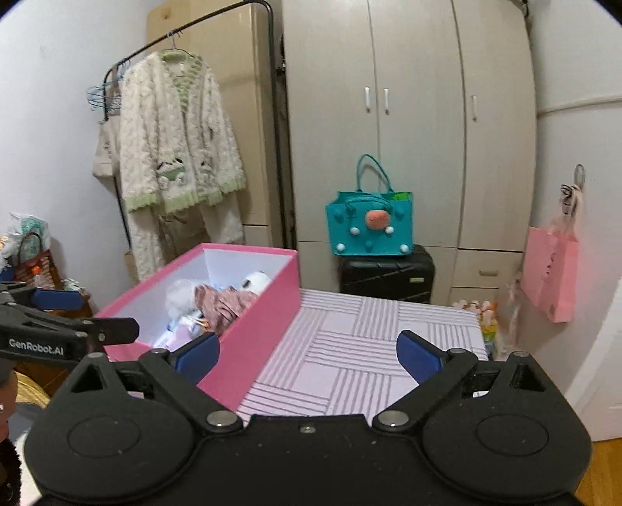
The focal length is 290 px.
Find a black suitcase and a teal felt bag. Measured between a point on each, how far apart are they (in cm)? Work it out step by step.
Black suitcase: pixel (396, 278), depth ≈ 96.5 cm
Teal felt bag: pixel (366, 224), depth ≈ 92.8 cm
Gap in the image plane ≈ 21.3 cm
Depth gap = 96.5 - 92.8 = 3.7 cm
Straight-line distance = sqrt(gap in the image plane^2 + depth gap^2) = sqrt(21.3^2 + 3.7^2) = 21.6 cm
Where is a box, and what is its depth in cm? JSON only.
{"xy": [247, 345], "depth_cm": 33.8}
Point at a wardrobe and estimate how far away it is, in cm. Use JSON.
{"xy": [426, 86], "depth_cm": 85.4}
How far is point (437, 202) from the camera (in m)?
1.033
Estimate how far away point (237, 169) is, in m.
1.139
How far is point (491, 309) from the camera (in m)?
1.081
